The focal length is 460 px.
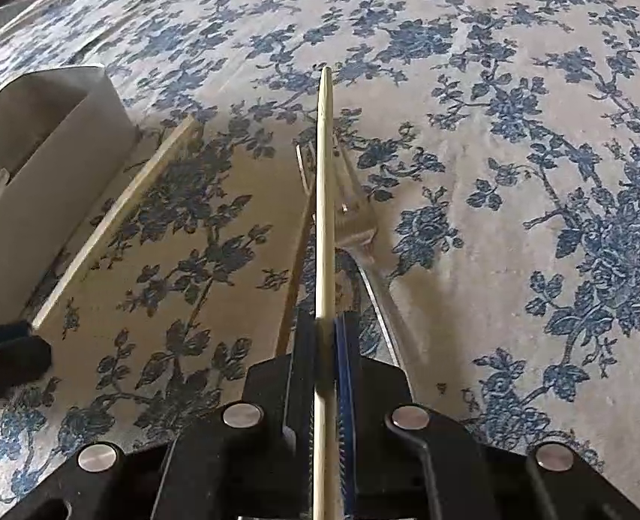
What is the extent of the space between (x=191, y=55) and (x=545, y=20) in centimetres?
28.9

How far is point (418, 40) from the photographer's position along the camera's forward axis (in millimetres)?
298

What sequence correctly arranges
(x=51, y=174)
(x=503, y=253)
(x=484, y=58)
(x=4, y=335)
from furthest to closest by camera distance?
(x=484, y=58), (x=51, y=174), (x=503, y=253), (x=4, y=335)

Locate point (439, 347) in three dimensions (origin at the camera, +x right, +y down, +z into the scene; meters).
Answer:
(0.045, 0.033, 0.169)

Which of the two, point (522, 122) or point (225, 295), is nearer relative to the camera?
point (225, 295)

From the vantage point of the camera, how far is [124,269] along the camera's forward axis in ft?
0.716

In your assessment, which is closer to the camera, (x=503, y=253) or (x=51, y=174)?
(x=503, y=253)

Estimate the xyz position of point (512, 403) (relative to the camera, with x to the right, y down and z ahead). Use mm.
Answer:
(68, 53, 151)

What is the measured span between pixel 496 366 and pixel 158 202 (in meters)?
0.188

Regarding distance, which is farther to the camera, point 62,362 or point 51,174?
point 51,174

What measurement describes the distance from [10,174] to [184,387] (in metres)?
0.240

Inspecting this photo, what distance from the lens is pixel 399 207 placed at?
0.212m

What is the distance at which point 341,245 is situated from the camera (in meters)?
0.203

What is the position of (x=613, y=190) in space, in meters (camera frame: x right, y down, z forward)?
(0.146, -0.031, 0.195)

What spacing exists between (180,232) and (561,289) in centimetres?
18.0

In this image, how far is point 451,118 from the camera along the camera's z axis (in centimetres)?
24.3

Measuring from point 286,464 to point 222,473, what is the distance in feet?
0.039

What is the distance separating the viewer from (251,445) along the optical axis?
0.078 meters

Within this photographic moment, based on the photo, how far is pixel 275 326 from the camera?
0.187 m

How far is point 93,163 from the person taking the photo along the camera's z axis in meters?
0.242

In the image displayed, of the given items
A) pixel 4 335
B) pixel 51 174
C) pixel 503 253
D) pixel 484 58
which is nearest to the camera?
pixel 4 335

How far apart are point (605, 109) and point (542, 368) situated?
6.78 inches

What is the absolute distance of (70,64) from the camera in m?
0.391
